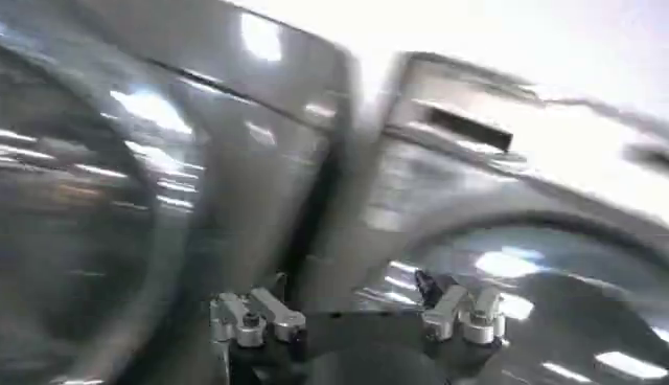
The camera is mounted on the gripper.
Q1. How far from the camera would you say point (101,21) is? In inches, please. Number only.
A1. 23.7

